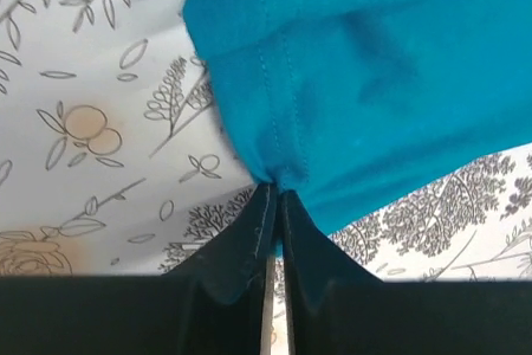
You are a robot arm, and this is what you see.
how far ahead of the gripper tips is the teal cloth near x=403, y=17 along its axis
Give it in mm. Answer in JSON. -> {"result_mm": 32}
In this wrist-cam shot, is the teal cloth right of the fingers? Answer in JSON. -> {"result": true}
